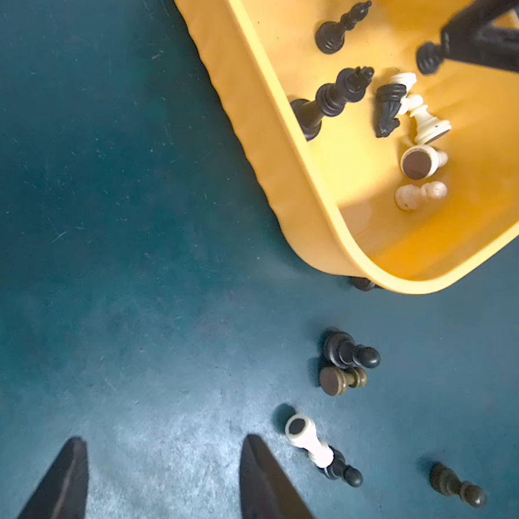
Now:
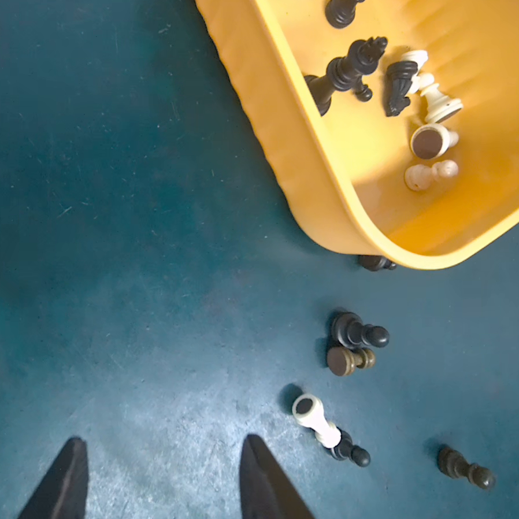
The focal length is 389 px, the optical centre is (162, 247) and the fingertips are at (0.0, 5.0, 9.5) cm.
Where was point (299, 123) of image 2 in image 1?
[288, 151]
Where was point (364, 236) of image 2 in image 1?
[350, 259]
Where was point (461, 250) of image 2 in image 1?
[448, 274]
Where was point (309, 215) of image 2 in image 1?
[300, 237]
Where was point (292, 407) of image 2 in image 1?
[284, 427]
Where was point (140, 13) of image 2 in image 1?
[133, 40]
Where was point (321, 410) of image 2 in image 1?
[313, 430]
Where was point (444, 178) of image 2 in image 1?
[433, 199]
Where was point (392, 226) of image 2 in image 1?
[378, 249]
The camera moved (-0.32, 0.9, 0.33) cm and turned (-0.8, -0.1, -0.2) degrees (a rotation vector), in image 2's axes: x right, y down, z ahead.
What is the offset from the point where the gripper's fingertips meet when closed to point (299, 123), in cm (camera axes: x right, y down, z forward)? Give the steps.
Match in image 1: (288, 151)
Lens distortion: small, but non-square pixels can throw off triangulation
Depth by eye ≈ 18.3 cm
Right of the camera ≈ 6.5 cm
Down from the camera ≈ -5.5 cm
From the fingertips = (right, down, depth) - fingertips = (6.5, -5.5, 18.3) - (0.0, 5.0, 9.5) = (6.5, -10.5, 8.8) cm
Between the fingers? no
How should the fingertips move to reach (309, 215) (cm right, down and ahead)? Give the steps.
Match in image 1: (300, 237)
Lens distortion: small
Corrected for the turn = (300, 237) rotated by (0.8, 0.1, 0.2) degrees = (301, 232)
Disparity in y = 232 - 215 = 17 px
Pixels from centre = 232 - 247 = -15 px
Depth = (focal length · move down - pixels from centre · move ahead) / disparity = (389 · 0.9 - (-15) · 0.33) / 17 = (350.1 - (-4.95)) / 17 = 355.05 / 17 = 20.9 cm
Right of the camera = (x - centre x) · depth / focal length = (309 - 162) · 20.9 / 389 = 7.9 cm
Down from the camera = (y - centre y) · depth / focal length = (215 - 247) · 20.9 / 389 = -1.7 cm
From the fingertips = (right, down, depth) - fingertips = (7.9, -1.7, 20.9) - (0.0, 5.0, 9.5) = (7.9, -6.7, 11.4) cm
Between the fingers? no
